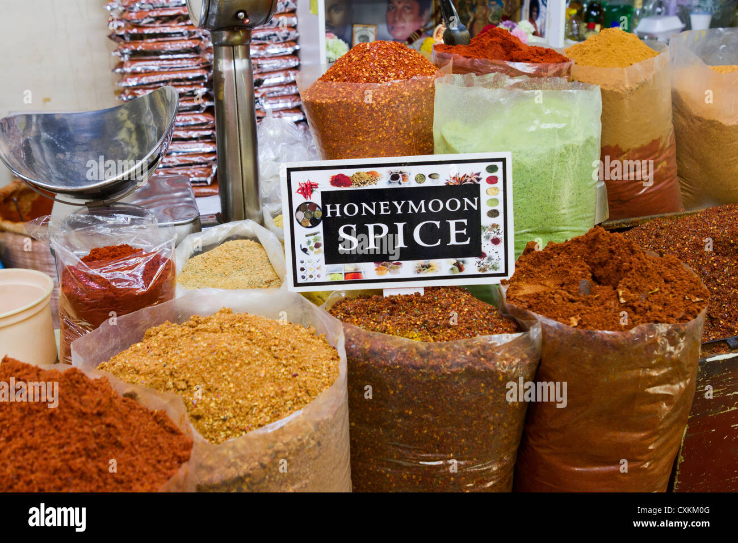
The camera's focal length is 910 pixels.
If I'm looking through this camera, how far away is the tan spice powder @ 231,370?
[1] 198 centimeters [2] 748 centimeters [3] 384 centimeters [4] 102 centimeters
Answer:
4
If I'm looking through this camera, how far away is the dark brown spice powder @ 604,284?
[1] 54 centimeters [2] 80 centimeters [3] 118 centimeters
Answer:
3
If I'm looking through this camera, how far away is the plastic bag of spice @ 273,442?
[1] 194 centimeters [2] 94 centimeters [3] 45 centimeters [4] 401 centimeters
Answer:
2
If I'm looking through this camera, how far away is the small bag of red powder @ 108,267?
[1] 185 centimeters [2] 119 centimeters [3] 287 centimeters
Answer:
2
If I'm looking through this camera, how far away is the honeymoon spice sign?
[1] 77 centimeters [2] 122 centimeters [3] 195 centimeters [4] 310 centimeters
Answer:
2
